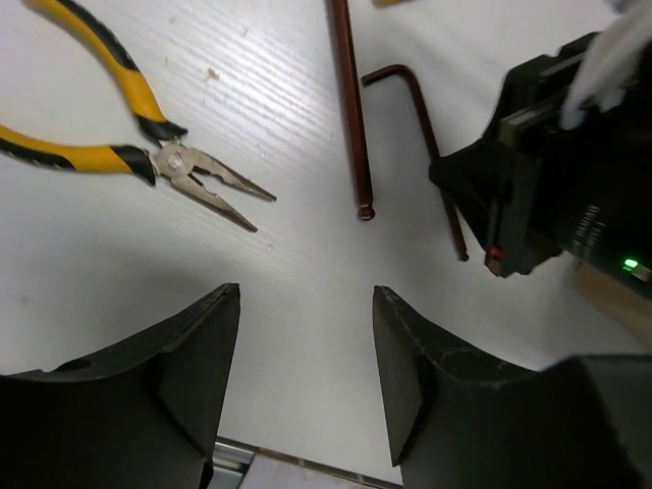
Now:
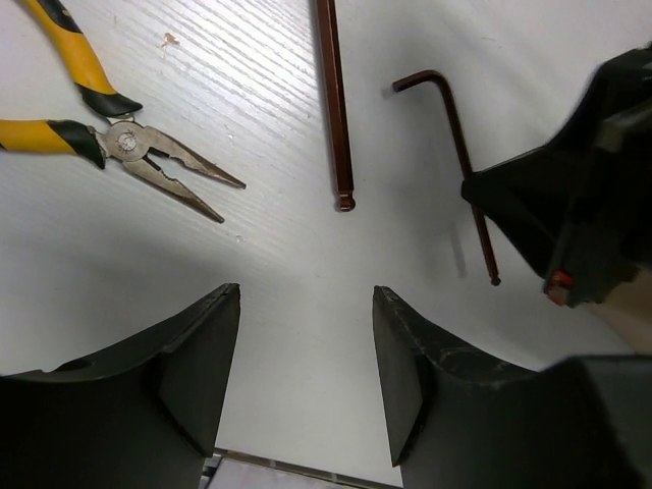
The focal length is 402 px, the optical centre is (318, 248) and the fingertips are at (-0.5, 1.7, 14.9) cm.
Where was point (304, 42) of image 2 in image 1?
[326, 72]
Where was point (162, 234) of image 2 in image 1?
[203, 243]
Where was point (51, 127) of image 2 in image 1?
[113, 150]
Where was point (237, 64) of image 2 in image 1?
[268, 93]
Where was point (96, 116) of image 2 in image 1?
[149, 140]
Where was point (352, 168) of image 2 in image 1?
[371, 181]
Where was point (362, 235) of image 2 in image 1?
[382, 242]
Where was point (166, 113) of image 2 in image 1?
[207, 136]
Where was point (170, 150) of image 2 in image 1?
[211, 168]
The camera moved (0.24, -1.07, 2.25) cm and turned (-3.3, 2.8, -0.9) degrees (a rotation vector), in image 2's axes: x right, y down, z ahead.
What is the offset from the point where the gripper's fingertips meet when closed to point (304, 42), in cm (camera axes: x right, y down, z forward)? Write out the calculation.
Same point in image 1: (326, 72)
Lens distortion: small
Corrected for the turn = (326, 72) rotated by (3.3, -2.8, 0.9) degrees = (309, 44)
Disparity in x = 309 − 304 = 5 px, too small to triangulate
Depth by eye ≈ 20.9 cm
Right of the camera = (x − centre x) × depth / focal length = (304 − 318) × 20.9 / 402 = -0.7 cm
Down from the camera = (y − centre y) × depth / focal length = (42 − 248) × 20.9 / 402 = -10.7 cm
From the fingertips = (right, down, depth) − fingertips = (-0.7, -10.7, 20.9) − (-0.5, 1.7, 14.9) = (-0.2, -12.4, 6.0) cm
Would the fingertips close on that exact spot? no
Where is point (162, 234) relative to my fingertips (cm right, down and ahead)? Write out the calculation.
Same point in image 1: (203, 243)
Lens distortion: small
Corrected for the turn = (203, 243) rotated by (3.3, -2.8, 0.9) degrees = (181, 218)
Disparity in x = 181 − 162 = 19 px
Pixels from centre = 181 − 318 = -137 px
Depth = (focal length × move right − pixels from centre × move ahead) / disparity = (402 × 0.24 − (-137) × 2.25) / 19 = (96.48 − (-308.25)) / 19 = 404.73 / 19 = 21.3 cm
Right of the camera = (x − centre x) × depth / focal length = (162 − 318) × 21.3 / 402 = -8.3 cm
Down from the camera = (y − centre y) × depth / focal length = (234 − 248) × 21.3 / 402 = -0.7 cm
From the fingertips = (right, down, depth) − fingertips = (-8.3, -0.7, 21.3) − (-0.5, 1.7, 14.9) = (-7.8, -2.4, 6.4) cm
Would the fingertips close on that exact spot? no
